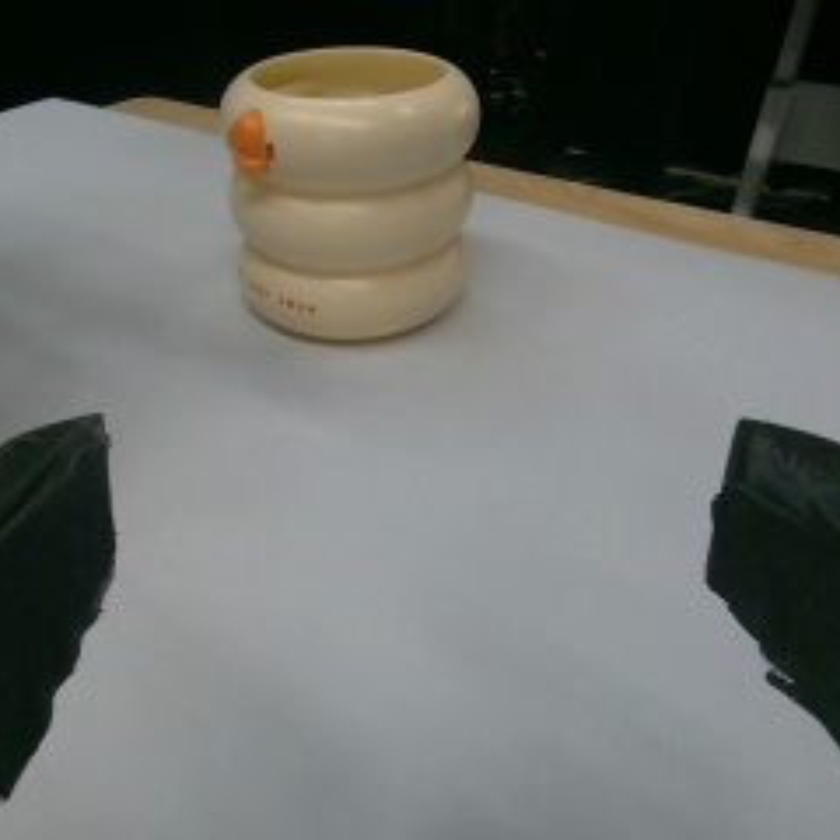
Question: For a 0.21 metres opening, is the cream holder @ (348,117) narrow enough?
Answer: yes

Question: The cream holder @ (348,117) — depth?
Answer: 0.264 metres

